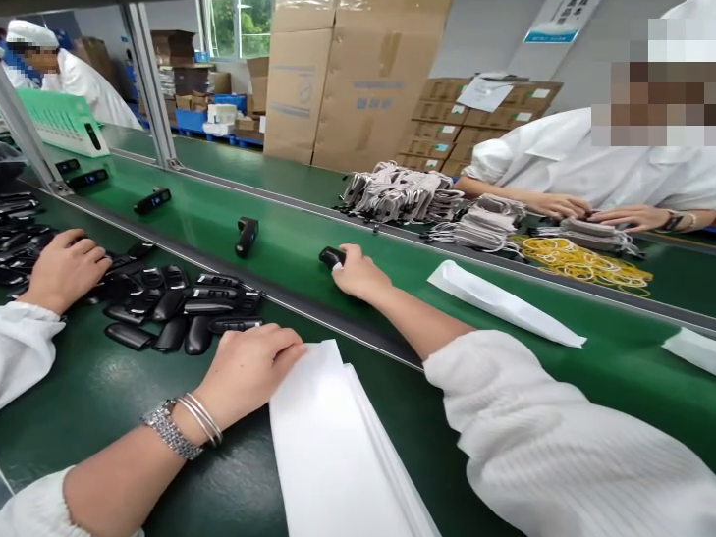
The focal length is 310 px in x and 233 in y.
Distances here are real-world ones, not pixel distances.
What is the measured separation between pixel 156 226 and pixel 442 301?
57.0 cm

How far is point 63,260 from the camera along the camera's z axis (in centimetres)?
32.3

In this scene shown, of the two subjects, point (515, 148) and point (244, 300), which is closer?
point (244, 300)

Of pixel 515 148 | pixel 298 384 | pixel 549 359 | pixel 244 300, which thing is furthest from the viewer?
pixel 515 148

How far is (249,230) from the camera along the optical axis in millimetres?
583

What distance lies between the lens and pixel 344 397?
311 mm

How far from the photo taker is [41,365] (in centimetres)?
24.6

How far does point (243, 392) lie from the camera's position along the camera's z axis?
236 millimetres

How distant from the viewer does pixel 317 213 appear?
0.741m

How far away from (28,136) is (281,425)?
0.878 m

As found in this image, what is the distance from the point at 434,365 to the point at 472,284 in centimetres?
24.7

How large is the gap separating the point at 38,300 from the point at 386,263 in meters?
0.559

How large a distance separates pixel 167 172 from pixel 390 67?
81.4cm

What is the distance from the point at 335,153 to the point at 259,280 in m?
0.895

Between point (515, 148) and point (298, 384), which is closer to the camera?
point (298, 384)

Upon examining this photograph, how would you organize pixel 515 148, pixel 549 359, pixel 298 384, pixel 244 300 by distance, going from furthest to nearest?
pixel 515 148 > pixel 549 359 > pixel 244 300 > pixel 298 384

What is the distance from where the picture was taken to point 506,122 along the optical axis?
276.0 cm

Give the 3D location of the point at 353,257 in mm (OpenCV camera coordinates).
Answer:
(-9, -21, 477)

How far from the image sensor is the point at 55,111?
32.27 inches

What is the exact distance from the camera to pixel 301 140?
3.711 feet

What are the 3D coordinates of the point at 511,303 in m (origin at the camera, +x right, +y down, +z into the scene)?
(0.208, 0.069, 0.517)

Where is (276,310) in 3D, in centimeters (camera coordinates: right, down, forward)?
(-11.2, 7.8, 41.6)
